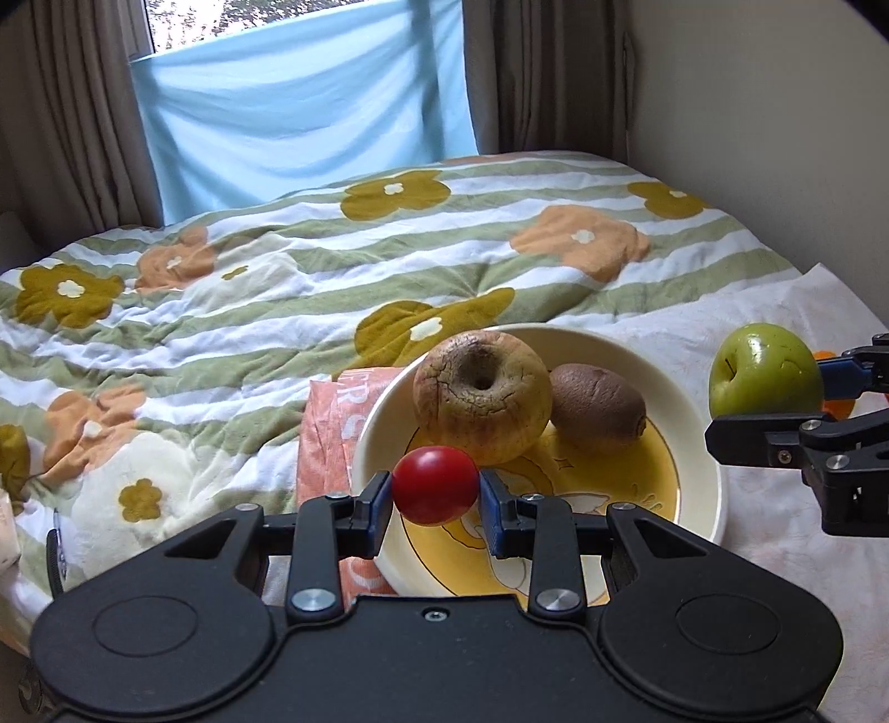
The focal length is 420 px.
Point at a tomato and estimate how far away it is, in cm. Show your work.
Location: (433, 480)
Edge pixels: (435, 446), (435, 525)
Size in the image = 525 - 446 = 79 px
Actual size ≈ 2.8 cm
Distance from the camera = focal length × actual size / size in the image = 420 × 2.8 / 79 = 14.9 cm
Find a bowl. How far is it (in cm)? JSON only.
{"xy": [668, 473], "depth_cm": 21.0}
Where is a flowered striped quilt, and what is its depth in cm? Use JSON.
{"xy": [159, 360], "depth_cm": 65.5}
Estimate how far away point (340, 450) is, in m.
0.246
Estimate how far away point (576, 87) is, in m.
1.101
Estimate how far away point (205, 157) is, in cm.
108.9
